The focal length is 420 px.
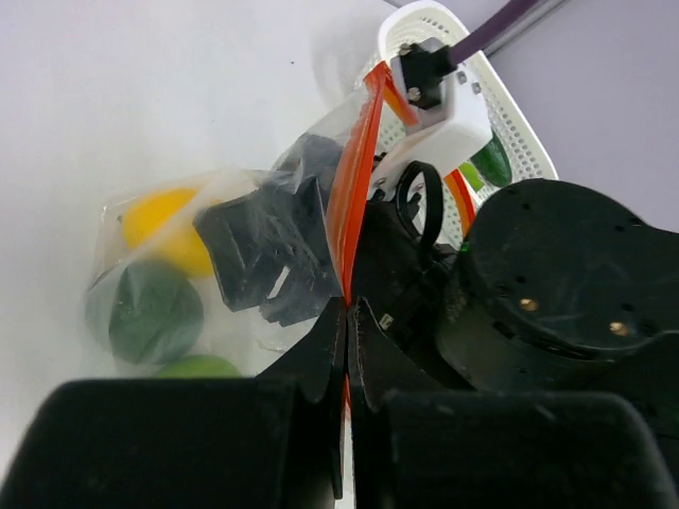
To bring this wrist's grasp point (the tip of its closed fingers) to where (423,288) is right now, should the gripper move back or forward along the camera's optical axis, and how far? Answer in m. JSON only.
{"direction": "forward", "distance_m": 0.032}

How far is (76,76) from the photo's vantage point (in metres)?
0.33

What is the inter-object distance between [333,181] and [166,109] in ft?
0.91

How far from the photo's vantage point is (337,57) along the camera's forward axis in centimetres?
53.7

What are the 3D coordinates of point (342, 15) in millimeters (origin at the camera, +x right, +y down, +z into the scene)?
(-4, -332, 569)

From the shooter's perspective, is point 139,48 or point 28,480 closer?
point 28,480

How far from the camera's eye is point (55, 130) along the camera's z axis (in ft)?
1.03

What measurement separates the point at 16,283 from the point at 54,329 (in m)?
0.04

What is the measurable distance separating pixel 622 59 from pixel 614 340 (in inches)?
29.91

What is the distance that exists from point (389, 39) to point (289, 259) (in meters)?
0.42

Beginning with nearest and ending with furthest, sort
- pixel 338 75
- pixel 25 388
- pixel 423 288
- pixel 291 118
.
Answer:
pixel 423 288, pixel 25 388, pixel 291 118, pixel 338 75

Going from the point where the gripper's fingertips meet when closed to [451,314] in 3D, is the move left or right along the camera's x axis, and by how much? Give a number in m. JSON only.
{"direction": "right", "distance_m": 0.034}

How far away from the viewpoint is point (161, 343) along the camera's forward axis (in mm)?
302

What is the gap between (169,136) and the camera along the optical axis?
36.7 cm

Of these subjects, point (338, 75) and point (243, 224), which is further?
point (338, 75)

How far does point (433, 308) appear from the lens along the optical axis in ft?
0.57

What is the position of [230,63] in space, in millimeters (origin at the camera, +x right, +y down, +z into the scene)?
(-119, -201, 431)

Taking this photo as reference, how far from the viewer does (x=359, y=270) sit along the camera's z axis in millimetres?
191

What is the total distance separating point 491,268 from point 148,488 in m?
0.10

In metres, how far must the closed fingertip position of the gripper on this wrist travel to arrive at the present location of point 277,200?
0.07

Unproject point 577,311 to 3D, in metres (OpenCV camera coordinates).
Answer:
(0.059, 0.014, 0.105)

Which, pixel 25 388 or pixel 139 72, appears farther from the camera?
pixel 139 72

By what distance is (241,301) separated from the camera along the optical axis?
219 mm

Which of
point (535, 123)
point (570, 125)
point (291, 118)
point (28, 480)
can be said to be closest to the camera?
point (28, 480)

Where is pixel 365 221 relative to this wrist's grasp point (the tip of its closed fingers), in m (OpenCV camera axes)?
(0.009, -0.036, 0.053)

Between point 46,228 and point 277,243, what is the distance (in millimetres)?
202

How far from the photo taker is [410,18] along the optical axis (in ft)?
1.72
